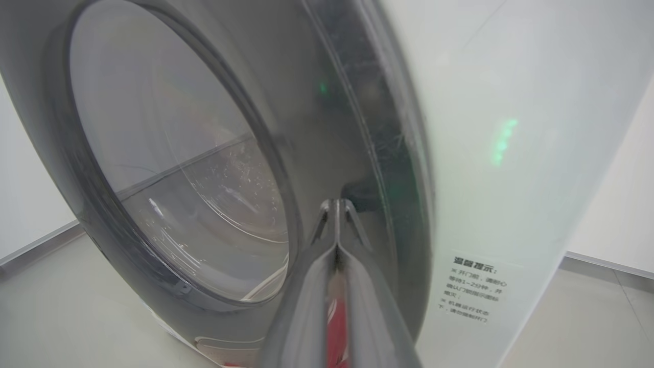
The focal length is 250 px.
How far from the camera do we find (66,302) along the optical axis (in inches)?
22.78

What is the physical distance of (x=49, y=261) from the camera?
688mm

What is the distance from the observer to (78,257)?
2.329 ft

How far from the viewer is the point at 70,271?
2.167 feet

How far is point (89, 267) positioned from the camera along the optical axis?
679 mm

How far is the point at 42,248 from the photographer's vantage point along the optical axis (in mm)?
714

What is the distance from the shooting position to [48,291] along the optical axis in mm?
607

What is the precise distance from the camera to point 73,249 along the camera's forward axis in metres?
0.733
